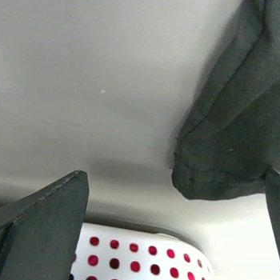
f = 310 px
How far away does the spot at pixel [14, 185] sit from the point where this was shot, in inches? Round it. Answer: 7 inches
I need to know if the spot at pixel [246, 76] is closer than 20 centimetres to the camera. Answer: yes
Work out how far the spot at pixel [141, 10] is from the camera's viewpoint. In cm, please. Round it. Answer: 10 centimetres
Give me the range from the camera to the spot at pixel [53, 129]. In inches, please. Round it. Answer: 6 inches
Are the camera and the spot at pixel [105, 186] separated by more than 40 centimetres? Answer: no
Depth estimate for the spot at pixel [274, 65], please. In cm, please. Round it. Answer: 10 centimetres
